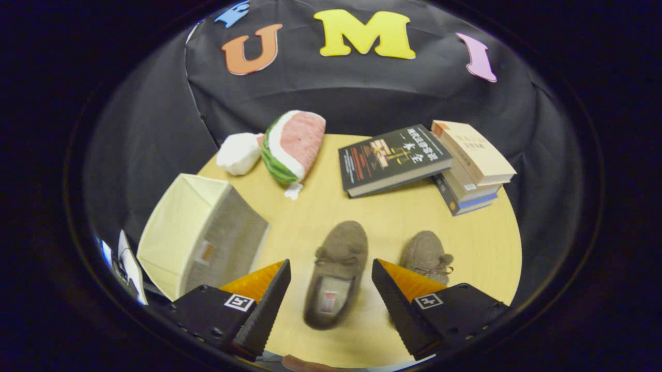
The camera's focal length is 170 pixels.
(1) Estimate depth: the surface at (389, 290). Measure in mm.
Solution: Roughly 94 mm
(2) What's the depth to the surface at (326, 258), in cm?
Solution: Roughly 24.0 cm
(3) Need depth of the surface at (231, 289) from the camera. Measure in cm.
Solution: Roughly 7.2 cm
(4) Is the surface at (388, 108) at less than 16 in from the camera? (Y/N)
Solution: N
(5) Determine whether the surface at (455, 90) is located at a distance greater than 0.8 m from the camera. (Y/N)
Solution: N
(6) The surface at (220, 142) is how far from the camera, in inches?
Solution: Roughly 33.0 in
